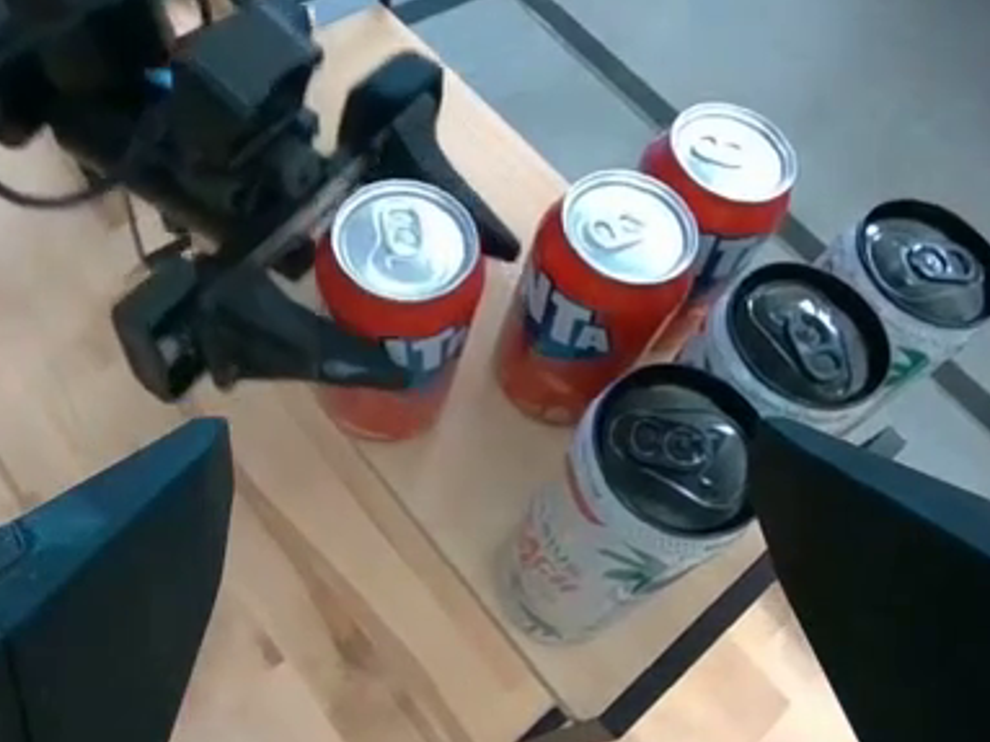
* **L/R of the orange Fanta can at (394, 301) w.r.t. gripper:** left
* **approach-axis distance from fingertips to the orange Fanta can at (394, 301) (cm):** 18.9
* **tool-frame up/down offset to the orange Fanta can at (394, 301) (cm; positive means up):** -4.4
